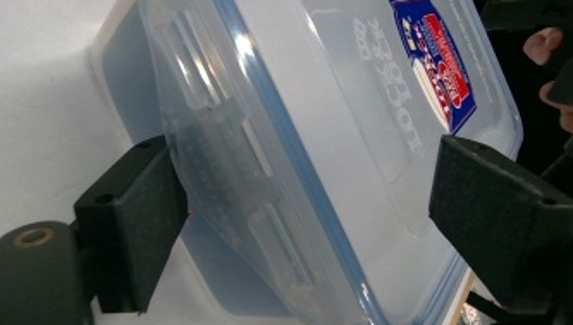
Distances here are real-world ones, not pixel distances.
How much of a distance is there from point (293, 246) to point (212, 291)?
5.9 cm

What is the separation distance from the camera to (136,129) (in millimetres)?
123

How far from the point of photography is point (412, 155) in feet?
0.368

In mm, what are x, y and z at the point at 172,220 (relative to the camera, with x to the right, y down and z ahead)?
(-27, 14, 90)

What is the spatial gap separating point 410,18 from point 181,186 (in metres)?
0.099

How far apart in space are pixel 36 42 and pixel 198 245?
0.080 meters

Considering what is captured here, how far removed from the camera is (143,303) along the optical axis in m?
0.072

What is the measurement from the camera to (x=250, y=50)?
7.7 cm

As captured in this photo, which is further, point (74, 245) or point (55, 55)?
point (55, 55)

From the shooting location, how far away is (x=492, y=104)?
17.6 cm

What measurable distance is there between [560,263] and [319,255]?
0.047 m

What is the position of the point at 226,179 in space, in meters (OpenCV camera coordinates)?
(-0.014, 0.004, 0.087)

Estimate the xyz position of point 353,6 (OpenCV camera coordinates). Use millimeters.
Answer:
(20, -46, 110)

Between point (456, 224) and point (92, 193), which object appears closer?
point (92, 193)

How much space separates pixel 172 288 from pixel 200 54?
0.078 m

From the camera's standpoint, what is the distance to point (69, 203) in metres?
0.107

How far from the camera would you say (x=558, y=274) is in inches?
2.86

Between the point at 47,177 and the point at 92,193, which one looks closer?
the point at 92,193

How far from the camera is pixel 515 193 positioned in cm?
7.5

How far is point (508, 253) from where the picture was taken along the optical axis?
77mm

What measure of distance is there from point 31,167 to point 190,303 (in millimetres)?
63
